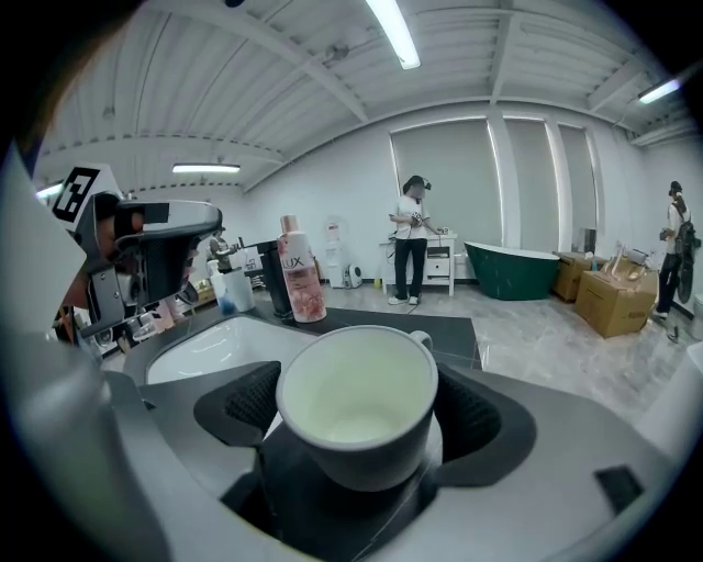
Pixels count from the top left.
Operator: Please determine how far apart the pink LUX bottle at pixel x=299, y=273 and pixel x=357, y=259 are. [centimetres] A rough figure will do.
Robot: roughly 312 cm
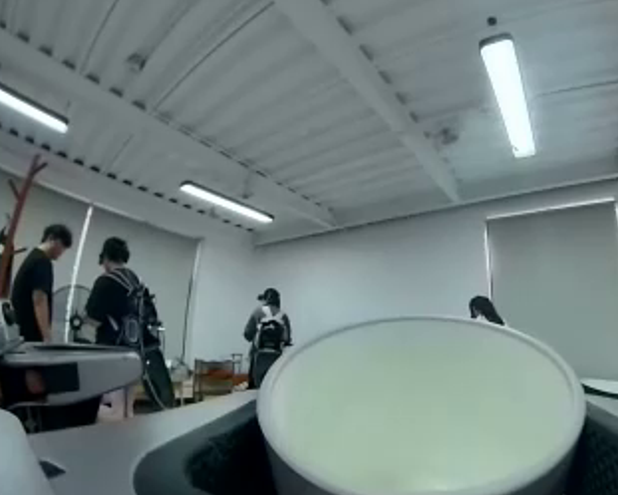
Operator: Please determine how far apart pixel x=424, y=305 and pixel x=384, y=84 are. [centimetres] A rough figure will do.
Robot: roughly 275 cm
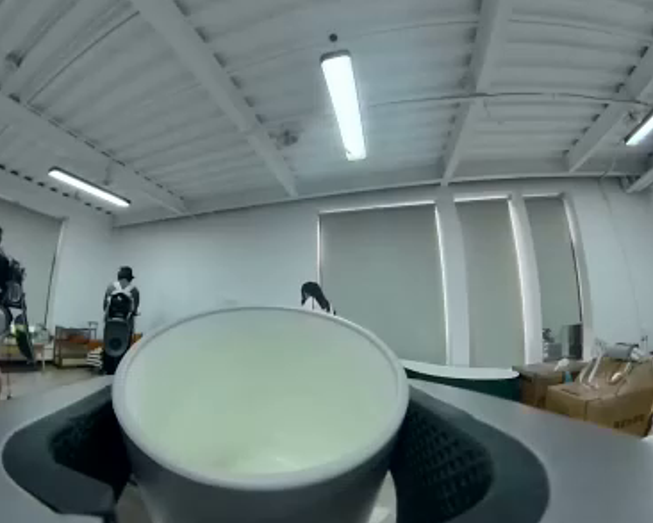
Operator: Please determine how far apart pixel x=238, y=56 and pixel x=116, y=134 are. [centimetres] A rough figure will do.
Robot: roughly 181 cm
